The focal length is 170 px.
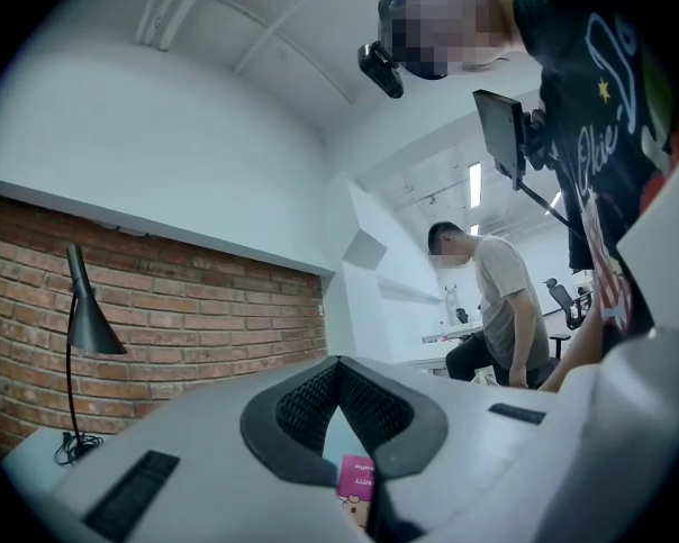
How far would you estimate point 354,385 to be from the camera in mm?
83

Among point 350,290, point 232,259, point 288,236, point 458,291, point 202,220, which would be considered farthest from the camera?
point 458,291

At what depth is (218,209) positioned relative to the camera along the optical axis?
547 millimetres

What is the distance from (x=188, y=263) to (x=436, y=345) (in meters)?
1.959

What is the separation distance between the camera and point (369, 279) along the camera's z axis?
1188 mm

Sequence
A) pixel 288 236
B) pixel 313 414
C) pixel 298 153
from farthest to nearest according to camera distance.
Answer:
pixel 298 153 → pixel 288 236 → pixel 313 414

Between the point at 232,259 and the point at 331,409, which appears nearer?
the point at 331,409

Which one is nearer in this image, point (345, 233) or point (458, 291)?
point (345, 233)

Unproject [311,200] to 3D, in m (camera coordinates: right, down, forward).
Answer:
(-0.182, -0.471, 1.068)

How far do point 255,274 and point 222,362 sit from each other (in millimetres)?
399

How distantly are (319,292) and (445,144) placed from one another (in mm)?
1368

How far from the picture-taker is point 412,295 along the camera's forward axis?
2707 millimetres

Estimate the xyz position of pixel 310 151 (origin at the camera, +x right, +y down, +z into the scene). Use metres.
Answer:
(-0.253, -1.069, 1.311)

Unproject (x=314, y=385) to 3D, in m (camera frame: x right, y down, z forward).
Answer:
(-0.013, 0.060, 0.078)

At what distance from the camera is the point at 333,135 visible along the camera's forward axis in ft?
5.004

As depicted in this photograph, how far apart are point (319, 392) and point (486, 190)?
4.691 metres

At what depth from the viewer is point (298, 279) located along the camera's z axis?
3.069 ft

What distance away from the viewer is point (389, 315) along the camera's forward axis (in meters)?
1.741

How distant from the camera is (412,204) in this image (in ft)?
10.381

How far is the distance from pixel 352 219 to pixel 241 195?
61.3 cm

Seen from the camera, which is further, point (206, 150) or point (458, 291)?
point (458, 291)

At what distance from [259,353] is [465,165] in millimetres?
3827

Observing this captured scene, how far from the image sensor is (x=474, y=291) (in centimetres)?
454.8
